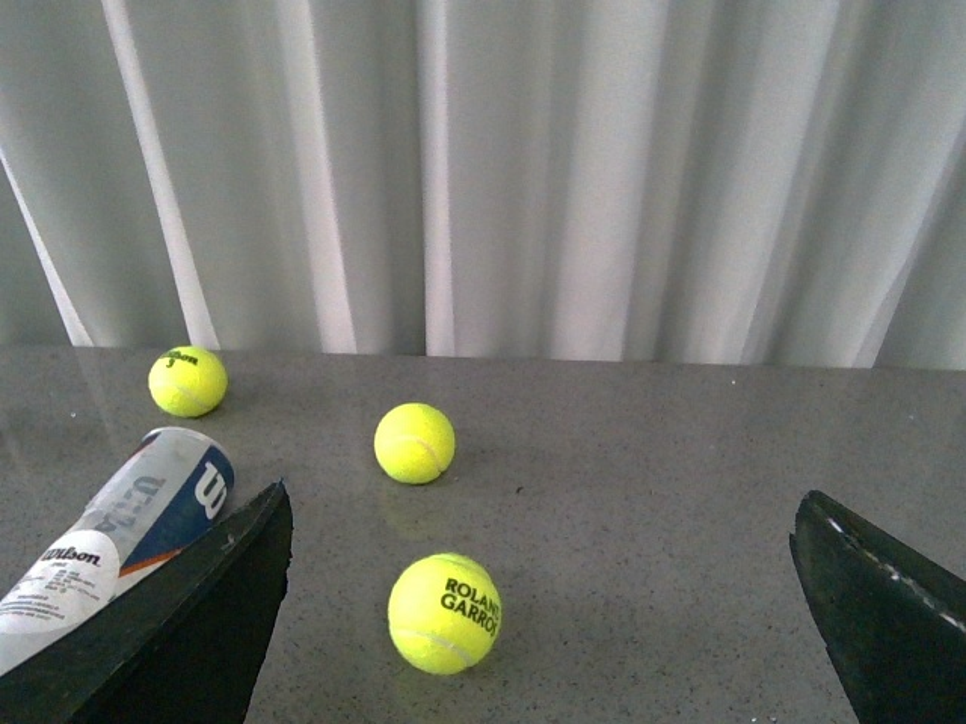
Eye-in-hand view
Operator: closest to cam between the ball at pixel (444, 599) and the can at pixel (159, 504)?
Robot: the ball
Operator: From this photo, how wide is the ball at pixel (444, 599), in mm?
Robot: 66 mm
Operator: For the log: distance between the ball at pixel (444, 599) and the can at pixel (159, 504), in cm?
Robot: 20.7 cm
